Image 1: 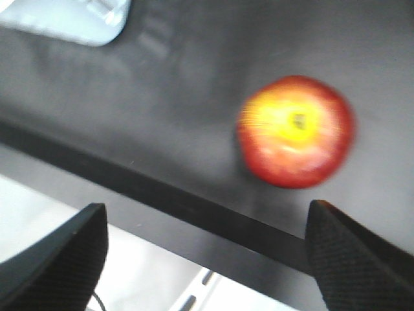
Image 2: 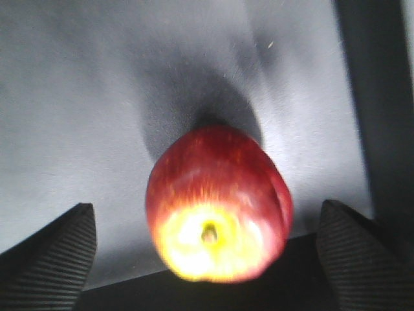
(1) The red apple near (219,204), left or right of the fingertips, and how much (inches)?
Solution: right 0.2
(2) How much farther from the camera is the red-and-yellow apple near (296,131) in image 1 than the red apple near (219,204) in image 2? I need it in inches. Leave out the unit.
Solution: 2.5
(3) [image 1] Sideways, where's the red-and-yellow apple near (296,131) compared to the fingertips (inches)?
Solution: right 2.2
